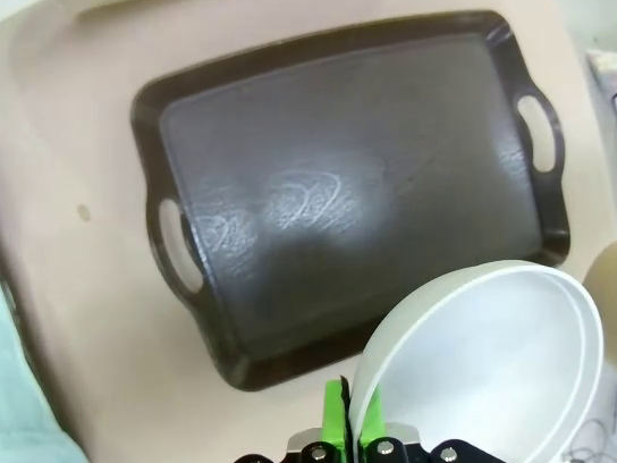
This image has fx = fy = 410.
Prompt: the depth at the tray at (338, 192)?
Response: Its depth is about 39.0 cm.

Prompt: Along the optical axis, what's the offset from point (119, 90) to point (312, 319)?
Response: It's 5.7 cm farther away.

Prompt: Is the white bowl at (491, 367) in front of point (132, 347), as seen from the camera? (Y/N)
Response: Y.

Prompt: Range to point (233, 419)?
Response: It's 37.4 cm away.

